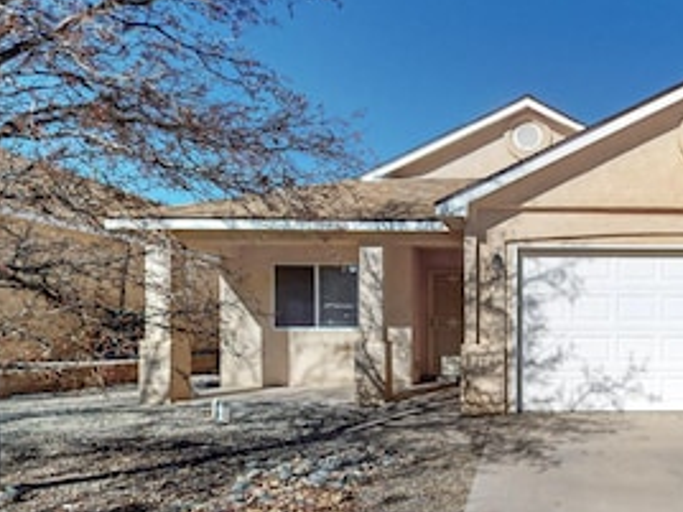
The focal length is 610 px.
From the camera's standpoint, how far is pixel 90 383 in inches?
504

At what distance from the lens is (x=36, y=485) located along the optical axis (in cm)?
581

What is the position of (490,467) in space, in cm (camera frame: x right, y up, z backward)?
(150, -210, -561)

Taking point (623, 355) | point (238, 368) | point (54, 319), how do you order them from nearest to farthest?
point (54, 319) → point (623, 355) → point (238, 368)

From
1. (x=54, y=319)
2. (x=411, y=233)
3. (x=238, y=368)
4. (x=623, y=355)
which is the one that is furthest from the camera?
(x=238, y=368)

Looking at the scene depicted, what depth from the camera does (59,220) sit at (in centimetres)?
518

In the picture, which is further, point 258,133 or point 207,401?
point 207,401

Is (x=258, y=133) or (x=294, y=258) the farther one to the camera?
(x=294, y=258)

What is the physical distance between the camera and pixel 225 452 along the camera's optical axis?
6856 millimetres

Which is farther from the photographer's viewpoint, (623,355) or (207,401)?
(207,401)

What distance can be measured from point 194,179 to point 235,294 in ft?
21.9

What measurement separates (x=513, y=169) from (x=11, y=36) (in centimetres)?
586

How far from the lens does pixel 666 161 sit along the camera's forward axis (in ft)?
26.6

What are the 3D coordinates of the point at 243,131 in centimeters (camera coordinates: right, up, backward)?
(-74, 102, -561)

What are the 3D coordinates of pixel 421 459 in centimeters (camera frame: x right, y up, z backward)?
(88, -215, -610)

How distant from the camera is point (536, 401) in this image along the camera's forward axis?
825 cm

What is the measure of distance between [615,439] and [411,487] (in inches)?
113

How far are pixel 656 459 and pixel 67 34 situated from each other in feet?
19.8

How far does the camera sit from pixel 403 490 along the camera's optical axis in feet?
16.7

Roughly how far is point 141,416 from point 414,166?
9508 mm

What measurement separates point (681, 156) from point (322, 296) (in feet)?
22.5

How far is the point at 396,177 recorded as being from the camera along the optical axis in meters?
16.2

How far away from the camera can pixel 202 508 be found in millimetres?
4963
